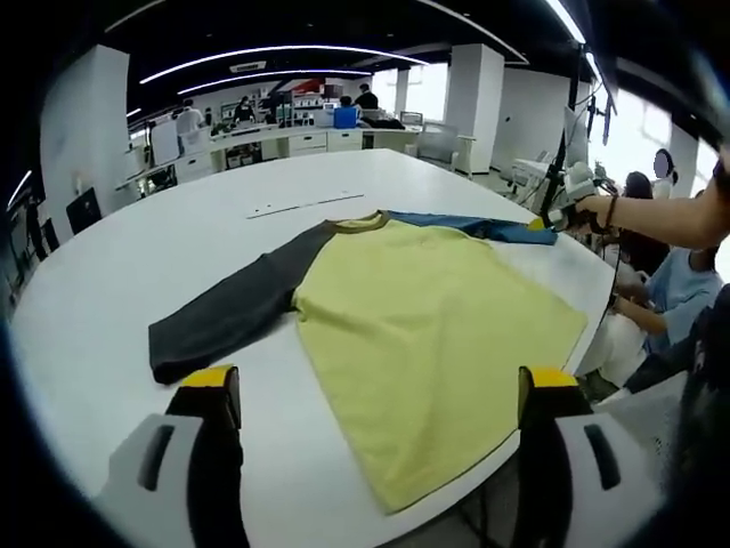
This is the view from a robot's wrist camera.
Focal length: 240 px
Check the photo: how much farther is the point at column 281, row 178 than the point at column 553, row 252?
269 mm

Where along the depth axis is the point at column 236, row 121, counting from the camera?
3929 mm

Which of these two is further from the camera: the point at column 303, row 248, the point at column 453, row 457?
The point at column 303, row 248

